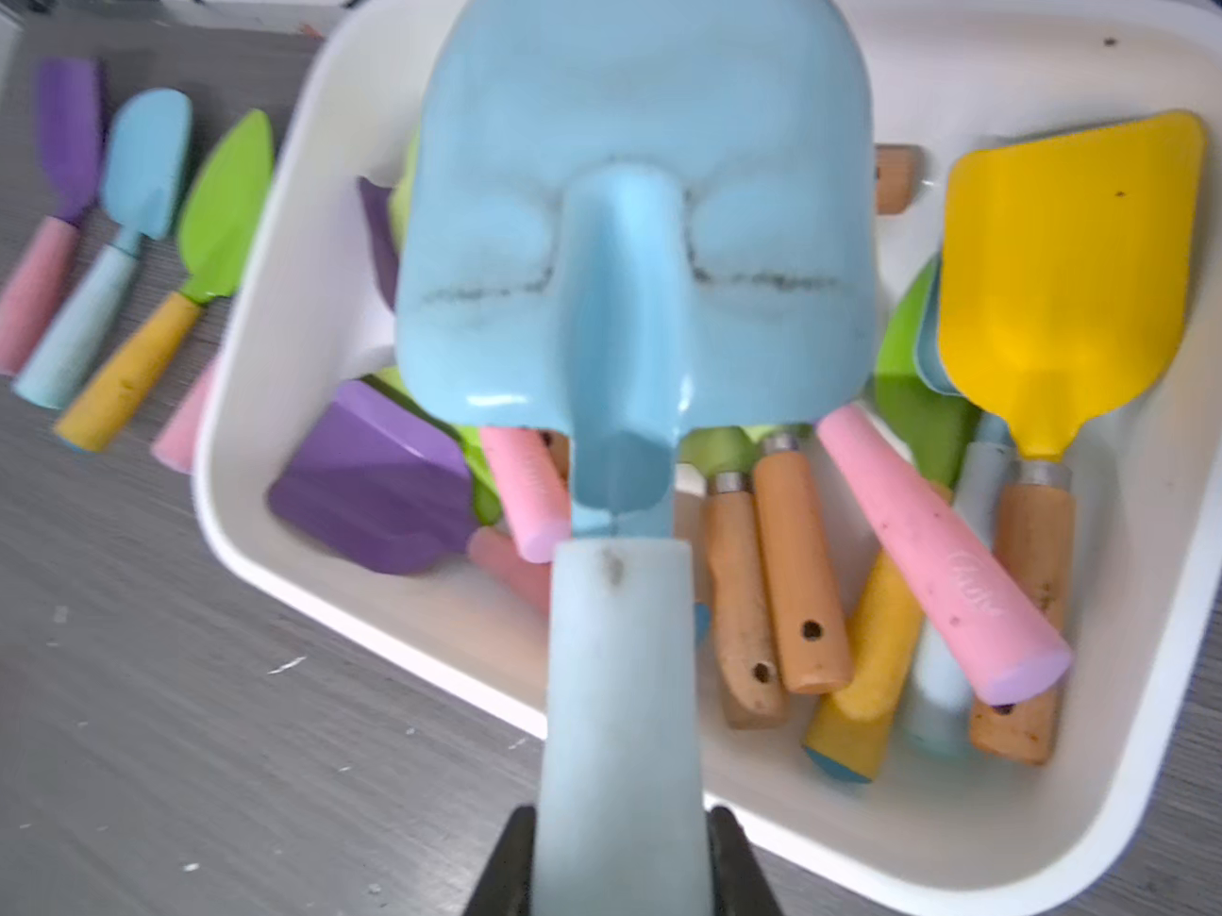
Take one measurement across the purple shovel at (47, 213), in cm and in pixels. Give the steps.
True span ≈ 20.4 cm
Opposite edges: (9, 374), (84, 59)
Span in the image = √((84 − 9)² + (374 − 59)²) = 324 px
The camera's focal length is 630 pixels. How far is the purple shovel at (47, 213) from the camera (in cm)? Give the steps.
Depth = focal length × true span / span in the image = 630 × 20.4 / 324 = 39.7 cm
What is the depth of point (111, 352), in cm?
40.8
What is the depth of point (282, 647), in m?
0.345
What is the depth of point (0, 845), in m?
0.399
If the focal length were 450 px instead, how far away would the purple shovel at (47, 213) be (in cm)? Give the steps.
Depth = focal length × true span / span in the image = 450 × 20.4 / 324 = 28.3 cm
